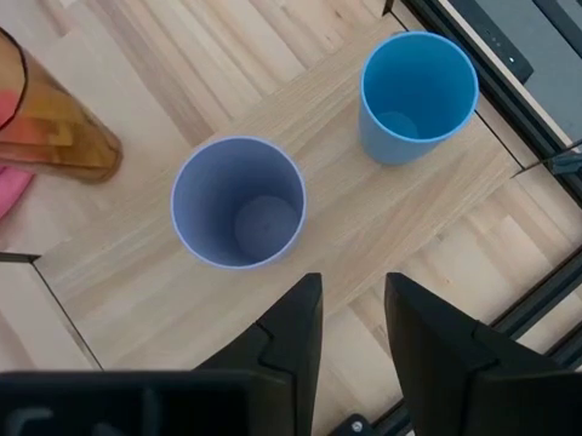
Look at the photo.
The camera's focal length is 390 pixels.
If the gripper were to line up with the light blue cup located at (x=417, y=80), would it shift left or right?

right

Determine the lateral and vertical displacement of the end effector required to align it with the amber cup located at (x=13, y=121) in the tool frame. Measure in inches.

left by 8.1, up by 1.1

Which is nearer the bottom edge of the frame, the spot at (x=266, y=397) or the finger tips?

the spot at (x=266, y=397)

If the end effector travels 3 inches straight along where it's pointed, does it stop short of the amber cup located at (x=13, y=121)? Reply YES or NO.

YES

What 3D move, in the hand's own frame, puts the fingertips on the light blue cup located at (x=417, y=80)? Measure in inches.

right by 2.5, up by 2.0, forward by 9.2

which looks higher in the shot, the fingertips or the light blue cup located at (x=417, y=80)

the light blue cup located at (x=417, y=80)

